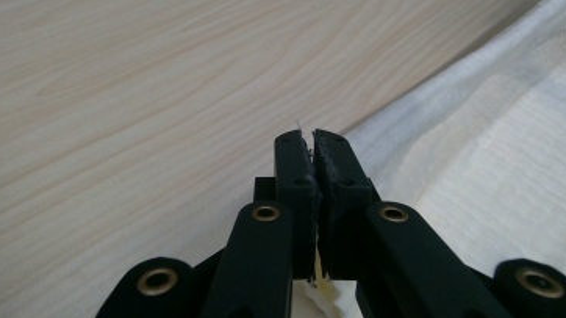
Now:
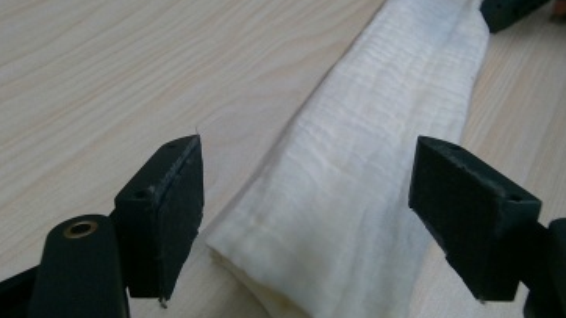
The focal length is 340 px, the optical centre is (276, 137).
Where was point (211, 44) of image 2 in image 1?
[342, 113]
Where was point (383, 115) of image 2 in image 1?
[531, 214]
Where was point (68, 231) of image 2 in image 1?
on the gripper
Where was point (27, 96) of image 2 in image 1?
[168, 153]
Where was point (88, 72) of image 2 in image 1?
[224, 133]
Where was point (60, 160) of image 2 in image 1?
[202, 228]
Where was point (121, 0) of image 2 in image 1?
[251, 58]
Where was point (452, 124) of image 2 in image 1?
out of view
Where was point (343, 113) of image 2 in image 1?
[486, 208]
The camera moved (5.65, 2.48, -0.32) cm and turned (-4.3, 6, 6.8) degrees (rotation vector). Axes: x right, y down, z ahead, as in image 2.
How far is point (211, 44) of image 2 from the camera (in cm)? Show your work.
In image 1: (342, 113)
Lens distortion: small
Corrected for the turn = (342, 113) rotated by (4.3, -6, -6.8) degrees = (301, 82)
Disparity in x = 301 - 211 = 90 px
Pixels from centre = 301 - 276 = 25 px
Depth = (focal length * move right - pixels from centre * move ahead) / disparity = (340 * 5.65 - 25 * (-0.32)) / 90 = (1921 - (-8)) / 90 = 1929 / 90 = 21.4 cm
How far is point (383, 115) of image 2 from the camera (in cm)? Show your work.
In image 1: (531, 214)
Lens distortion: small
Corrected for the turn = (531, 214) rotated by (4.3, -6, -6.8) degrees = (482, 157)
Disparity in x = 482 - 383 = 99 px
Pixels from centre = 482 - 276 = 206 px
Depth = (focal length * move right - pixels from centre * move ahead) / disparity = (340 * 5.65 - 206 * (-0.32)) / 99 = (1921 - (-65.92)) / 99 = 1986.92 / 99 = 20.1 cm
